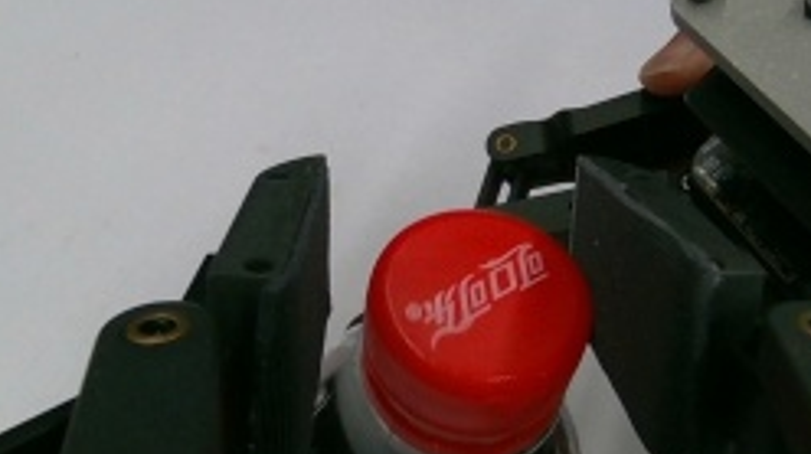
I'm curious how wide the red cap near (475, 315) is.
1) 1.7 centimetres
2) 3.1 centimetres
2)
